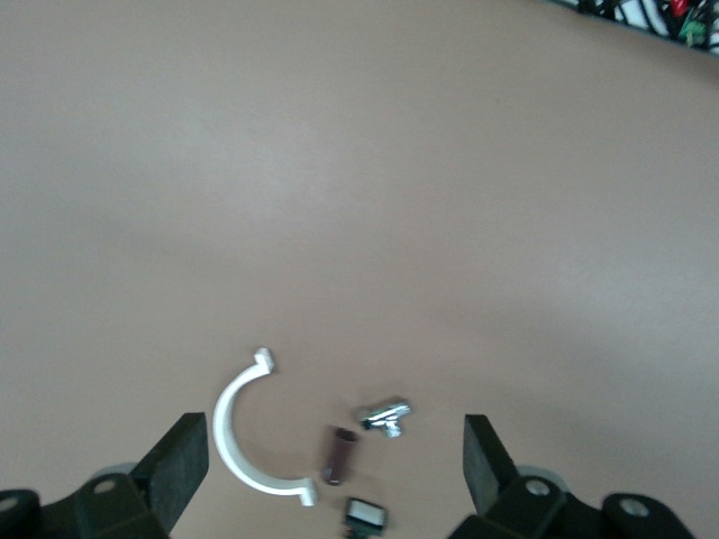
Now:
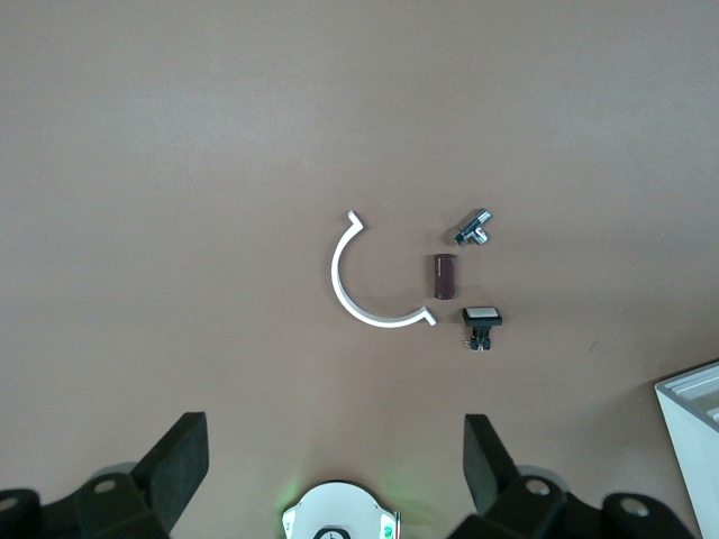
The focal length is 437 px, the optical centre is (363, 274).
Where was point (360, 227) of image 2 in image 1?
[268, 369]
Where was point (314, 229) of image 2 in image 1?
[220, 351]
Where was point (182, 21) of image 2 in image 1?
[165, 99]
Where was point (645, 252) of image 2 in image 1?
hidden
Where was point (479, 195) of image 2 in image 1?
[406, 384]
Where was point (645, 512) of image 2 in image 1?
on the gripper
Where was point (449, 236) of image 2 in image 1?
[359, 415]
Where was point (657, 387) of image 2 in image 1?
out of view
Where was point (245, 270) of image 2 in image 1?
[134, 365]
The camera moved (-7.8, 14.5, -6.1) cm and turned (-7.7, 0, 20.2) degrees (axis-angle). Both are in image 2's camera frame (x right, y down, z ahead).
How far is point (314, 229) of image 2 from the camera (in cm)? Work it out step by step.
In image 1: (220, 351)
Lens distortion: small
Without the rotation = (220, 351) rotated by (7.7, 0, -20.2) degrees = (248, 336)
Parallax in y = 336 - 229 = 107 px
Pixels from centre = 336 - 274 = 62 px
Depth = (focal length × move down - pixels from centre × move ahead) / parallax = (437 × 14.5 - 62 × (-6.1)) / 107 = (6336.5 - (-378.2)) / 107 = 6714.7 / 107 = 62.8 cm
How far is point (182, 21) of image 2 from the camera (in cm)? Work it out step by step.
In image 1: (165, 99)
Lens distortion: small
Without the rotation = (165, 99) rotated by (7.7, 0, -20.2) degrees = (93, 114)
Parallax in y = 114 - 21 = 93 px
Pixels from centre = 114 - 274 = -160 px
Depth = (focal length × move down - pixels from centre × move ahead) / parallax = (437 × 14.5 - (-160) × (-6.1)) / 93 = (6336.5 - 976) / 93 = 5360.5 / 93 = 57.6 cm
